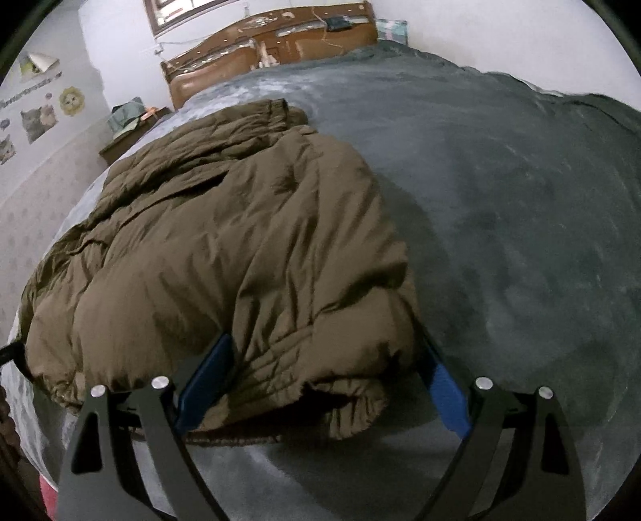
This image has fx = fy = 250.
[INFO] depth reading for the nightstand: 132.1 cm
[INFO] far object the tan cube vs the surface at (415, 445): not in view
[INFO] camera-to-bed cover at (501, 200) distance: 16.6 cm
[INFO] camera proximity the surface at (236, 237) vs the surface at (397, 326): the surface at (397, 326)
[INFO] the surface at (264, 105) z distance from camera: 34.4 cm
